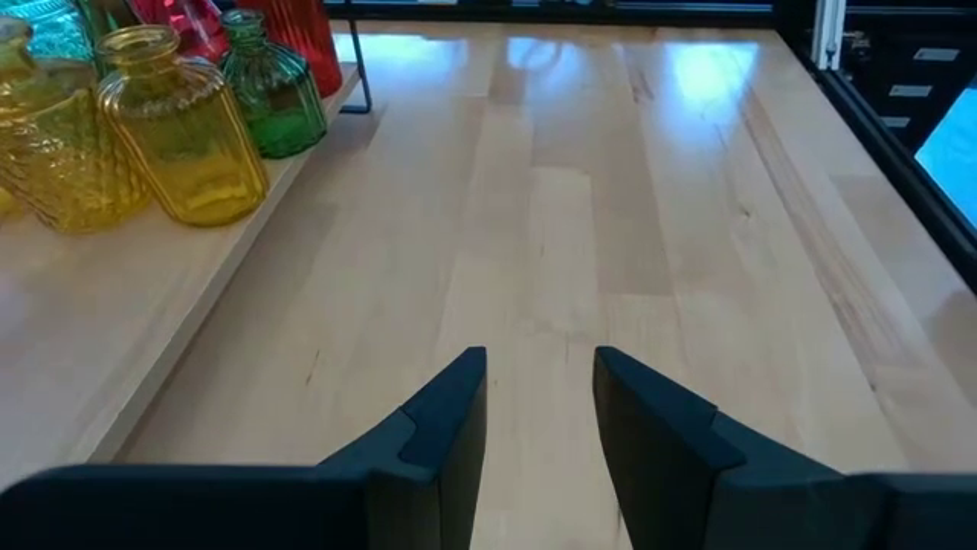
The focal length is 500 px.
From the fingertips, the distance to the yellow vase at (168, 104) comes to 9.3 in.
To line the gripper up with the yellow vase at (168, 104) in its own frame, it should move 6.7 in to the left and 2.1 in up.
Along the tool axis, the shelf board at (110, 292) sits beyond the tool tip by 5.5 in.
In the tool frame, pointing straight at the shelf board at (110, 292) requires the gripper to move down.
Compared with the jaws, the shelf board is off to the left.
